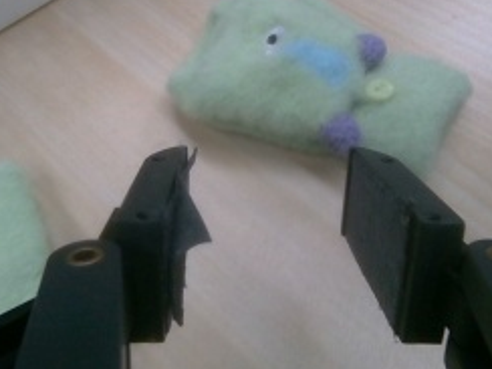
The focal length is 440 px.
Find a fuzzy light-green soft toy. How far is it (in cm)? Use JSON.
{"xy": [289, 77], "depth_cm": 16.1}
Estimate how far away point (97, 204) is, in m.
0.169
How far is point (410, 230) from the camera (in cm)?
7.2
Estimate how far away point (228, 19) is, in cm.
18.5
